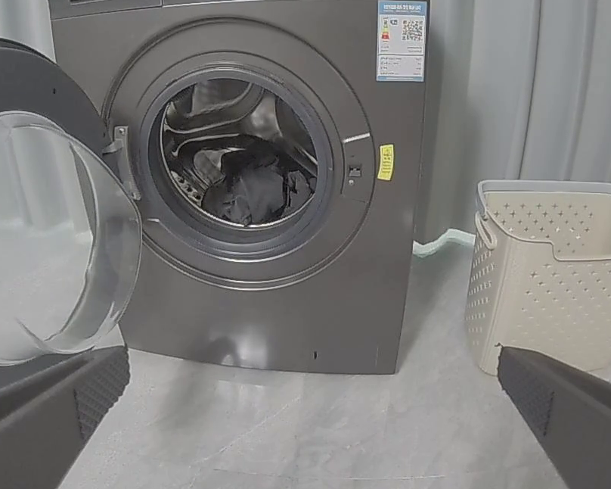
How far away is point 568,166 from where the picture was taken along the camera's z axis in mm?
1067

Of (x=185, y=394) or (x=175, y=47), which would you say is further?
(x=185, y=394)

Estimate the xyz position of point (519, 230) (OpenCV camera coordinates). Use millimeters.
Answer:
(494, -17, 848)

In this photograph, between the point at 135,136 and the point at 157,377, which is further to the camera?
the point at 157,377

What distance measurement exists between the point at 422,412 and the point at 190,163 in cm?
71.2

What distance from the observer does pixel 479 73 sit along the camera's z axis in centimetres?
97.9

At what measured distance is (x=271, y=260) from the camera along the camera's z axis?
0.679 meters

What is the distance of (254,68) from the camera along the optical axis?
20.12 inches

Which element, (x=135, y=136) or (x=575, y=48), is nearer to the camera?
(x=135, y=136)

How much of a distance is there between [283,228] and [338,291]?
0.143 metres

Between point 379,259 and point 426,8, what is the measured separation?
0.392m

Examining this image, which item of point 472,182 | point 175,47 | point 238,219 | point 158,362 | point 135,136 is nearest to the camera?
point 175,47

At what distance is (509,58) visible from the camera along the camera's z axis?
3.068 feet

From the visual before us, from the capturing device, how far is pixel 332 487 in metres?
0.625

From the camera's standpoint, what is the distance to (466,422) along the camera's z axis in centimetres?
70.9

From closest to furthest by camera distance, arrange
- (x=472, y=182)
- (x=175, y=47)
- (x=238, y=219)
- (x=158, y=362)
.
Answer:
(x=175, y=47)
(x=238, y=219)
(x=158, y=362)
(x=472, y=182)

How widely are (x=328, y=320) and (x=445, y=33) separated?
2.529ft

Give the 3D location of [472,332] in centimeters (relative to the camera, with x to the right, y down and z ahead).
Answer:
(36.3, 20.4, 84.2)

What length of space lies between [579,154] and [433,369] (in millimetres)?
817

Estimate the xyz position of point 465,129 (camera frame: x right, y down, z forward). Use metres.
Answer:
(0.473, -0.322, 1.070)

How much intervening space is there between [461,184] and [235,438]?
92.3 cm

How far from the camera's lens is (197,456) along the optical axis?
2.199 ft

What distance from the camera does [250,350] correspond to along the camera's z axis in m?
0.799
